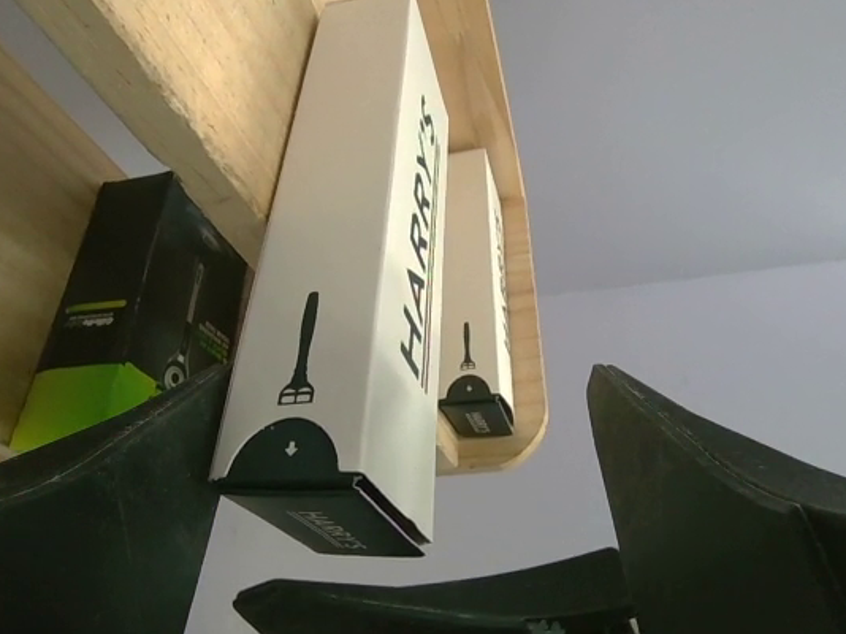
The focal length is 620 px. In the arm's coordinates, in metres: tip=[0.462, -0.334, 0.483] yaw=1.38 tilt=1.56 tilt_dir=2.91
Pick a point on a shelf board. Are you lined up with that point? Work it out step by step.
Shelf board: pixel (184, 16)
Going straight down, the gripper lands at: (406, 384)
Gap right in the picture ≈ -0.071 m
Gap up in the picture ≈ 0.053 m
Picture right, in the arm's axes = (cos(yaw), sin(yaw)) = (cos(1.38), sin(1.38)) = (0.190, 0.982)
Picture up, in the arm's axes = (-sin(yaw), cos(yaw)) = (-0.982, 0.190)
Move = gap right * picture right + gap up * picture up = -0.071 * (0.190, 0.982) + 0.053 * (-0.982, 0.190) = (-0.066, -0.060) m
Goal = tip + move = (0.462, -0.334) + (-0.066, -0.060) = (0.396, -0.394) m
Distance to move = sqrt((-0.066)^2 + (-0.060)^2) = 0.089 m
Lined up (within 0.02 m)? 0.089 >= 0.02, so no
